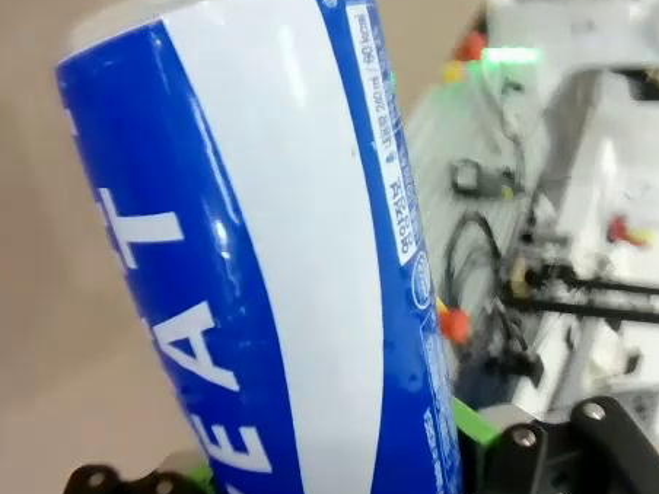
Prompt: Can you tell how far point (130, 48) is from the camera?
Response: about 0.067 metres

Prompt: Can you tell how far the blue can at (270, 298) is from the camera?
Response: about 0.080 metres

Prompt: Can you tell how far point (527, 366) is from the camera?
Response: about 0.877 metres

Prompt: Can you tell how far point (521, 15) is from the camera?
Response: about 0.793 metres

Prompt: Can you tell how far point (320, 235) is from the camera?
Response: about 0.079 metres

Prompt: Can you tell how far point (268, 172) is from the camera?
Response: about 0.074 metres

